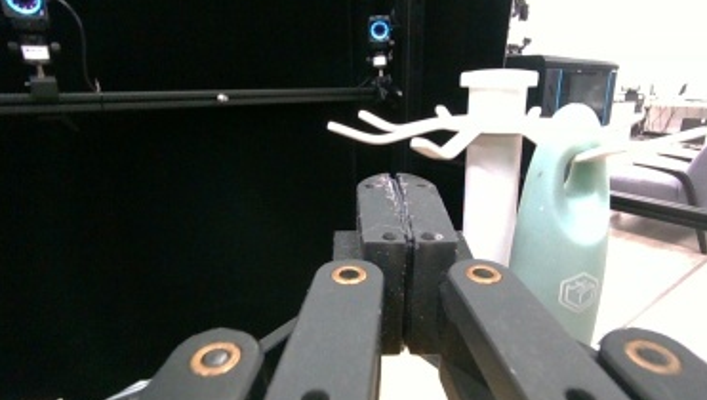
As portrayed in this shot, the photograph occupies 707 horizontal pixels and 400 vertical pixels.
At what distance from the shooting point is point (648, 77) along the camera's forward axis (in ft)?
13.822

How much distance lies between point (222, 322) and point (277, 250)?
0.876ft

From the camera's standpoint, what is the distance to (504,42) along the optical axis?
1208 millimetres

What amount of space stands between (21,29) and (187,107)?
33.1 centimetres

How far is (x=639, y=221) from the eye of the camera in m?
3.166

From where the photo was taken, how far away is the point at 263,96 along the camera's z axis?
1.133m

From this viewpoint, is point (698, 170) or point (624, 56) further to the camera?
point (624, 56)

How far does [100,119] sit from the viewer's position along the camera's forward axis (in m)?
0.963

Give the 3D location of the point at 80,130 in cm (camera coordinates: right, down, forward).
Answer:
(-61.4, -15.7, 95.0)

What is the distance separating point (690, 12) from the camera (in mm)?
3859

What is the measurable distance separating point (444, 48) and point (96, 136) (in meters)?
1.015

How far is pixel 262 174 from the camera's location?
122.0 centimetres

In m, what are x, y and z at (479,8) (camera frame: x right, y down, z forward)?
(0.379, -0.577, 1.226)

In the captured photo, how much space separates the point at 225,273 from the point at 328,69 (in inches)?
27.07

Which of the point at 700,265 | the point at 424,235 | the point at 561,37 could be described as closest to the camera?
the point at 424,235

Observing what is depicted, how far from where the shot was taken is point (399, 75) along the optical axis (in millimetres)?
1345

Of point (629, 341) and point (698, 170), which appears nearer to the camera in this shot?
point (629, 341)

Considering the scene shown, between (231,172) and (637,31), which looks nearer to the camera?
(231,172)

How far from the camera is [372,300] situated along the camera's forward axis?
66 millimetres

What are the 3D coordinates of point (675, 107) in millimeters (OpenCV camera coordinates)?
(3381, -972, 4186)

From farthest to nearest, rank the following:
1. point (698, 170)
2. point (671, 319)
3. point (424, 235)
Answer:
point (698, 170) > point (671, 319) > point (424, 235)

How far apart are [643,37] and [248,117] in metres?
4.677

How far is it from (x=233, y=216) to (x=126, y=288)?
1.059 ft
